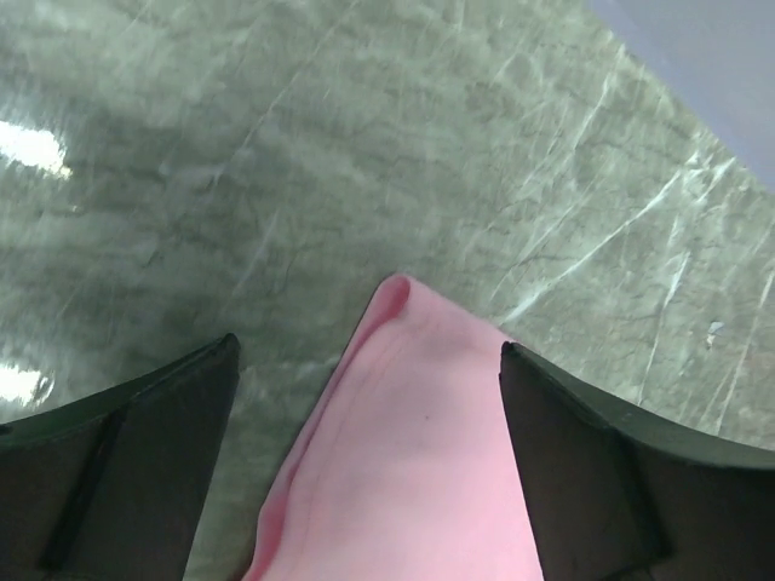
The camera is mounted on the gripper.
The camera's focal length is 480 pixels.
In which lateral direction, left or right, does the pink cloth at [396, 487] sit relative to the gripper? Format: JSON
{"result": "right"}
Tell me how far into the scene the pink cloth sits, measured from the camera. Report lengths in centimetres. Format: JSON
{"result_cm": 19.8}
